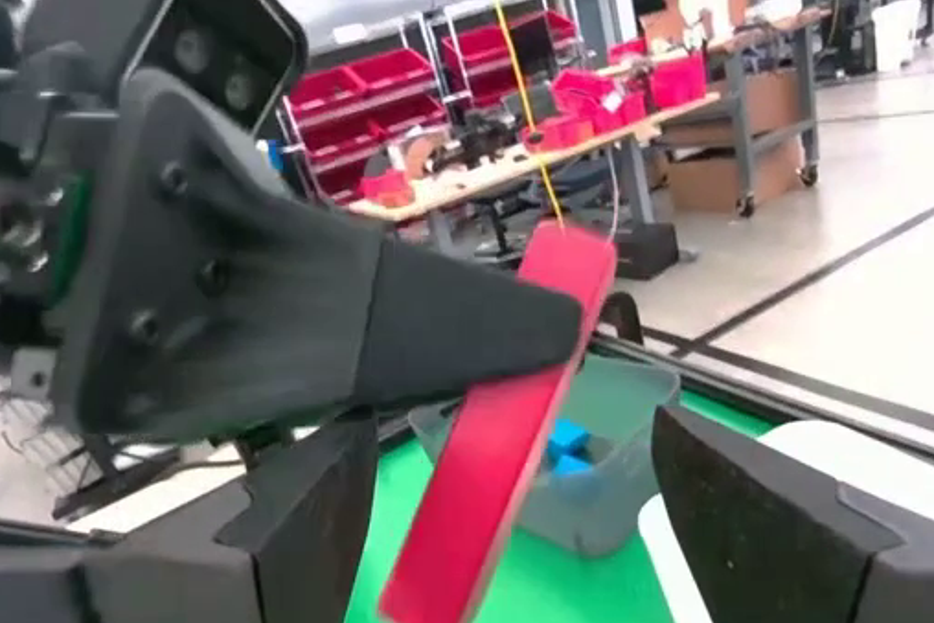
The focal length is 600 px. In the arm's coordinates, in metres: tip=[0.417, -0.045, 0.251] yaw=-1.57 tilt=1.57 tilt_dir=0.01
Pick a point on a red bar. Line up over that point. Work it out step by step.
Red bar: pixel (497, 451)
Where the gripper would land: (512, 428)
Offset right in the picture ≈ -0.004 m
Offset up in the picture ≈ -0.005 m
Picture right, in the arm's axes = (cos(yaw), sin(yaw)) = (cos(-1.57), sin(-1.57)) = (0.001, -1.000)
Picture up, in the arm's axes = (-sin(yaw), cos(yaw)) = (1.000, 0.001)
Move = offset right × picture right + offset up × picture up = -0.004 × (0.001, -1.000) + (-0.005) × (1.000, 0.001) = (-0.005, 0.004) m
New position = tip + move = (0.417, -0.045) + (-0.005, 0.004) = (0.412, -0.041) m
Distance to move = √((-0.005)² + 0.004²) = 0.006 m
Already lined up (within 0.02 m)? 0.006 < 0.02, so yes
